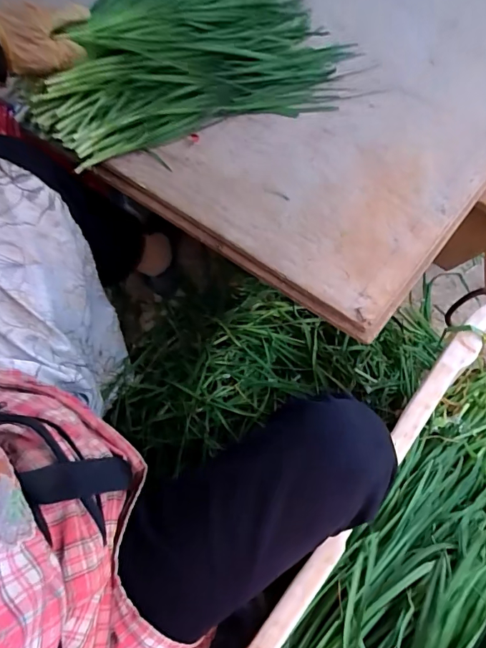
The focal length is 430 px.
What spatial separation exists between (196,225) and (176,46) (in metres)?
0.22

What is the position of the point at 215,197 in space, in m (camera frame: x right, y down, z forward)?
(-0.027, -0.146, 0.557)

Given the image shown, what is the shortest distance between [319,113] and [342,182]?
0.384 feet

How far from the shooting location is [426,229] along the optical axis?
48.6 centimetres

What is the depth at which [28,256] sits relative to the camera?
0.54 metres

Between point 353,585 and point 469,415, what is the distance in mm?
252

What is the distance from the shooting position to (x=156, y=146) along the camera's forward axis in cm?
60.0

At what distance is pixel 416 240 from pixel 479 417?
0.23m

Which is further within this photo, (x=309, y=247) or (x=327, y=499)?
(x=309, y=247)

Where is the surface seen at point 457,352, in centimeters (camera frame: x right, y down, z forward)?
(23.9, 3.4, 44.8)

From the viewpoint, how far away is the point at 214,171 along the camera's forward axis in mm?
577

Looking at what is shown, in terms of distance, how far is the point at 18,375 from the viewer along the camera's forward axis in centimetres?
49.6

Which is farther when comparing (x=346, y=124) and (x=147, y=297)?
(x=147, y=297)

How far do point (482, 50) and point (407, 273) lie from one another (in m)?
0.39

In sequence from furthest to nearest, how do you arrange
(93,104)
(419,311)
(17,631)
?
(419,311) → (93,104) → (17,631)

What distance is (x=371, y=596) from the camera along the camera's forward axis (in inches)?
15.87

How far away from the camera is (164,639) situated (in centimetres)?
35.1

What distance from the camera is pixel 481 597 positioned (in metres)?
0.37

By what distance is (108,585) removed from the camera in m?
0.36

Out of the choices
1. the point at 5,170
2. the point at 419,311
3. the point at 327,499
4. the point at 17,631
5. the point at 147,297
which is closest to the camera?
the point at 17,631

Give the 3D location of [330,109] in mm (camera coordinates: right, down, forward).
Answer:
(122, -273, 596)

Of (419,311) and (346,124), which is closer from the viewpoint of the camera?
(346,124)

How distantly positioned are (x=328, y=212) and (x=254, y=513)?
0.35 m
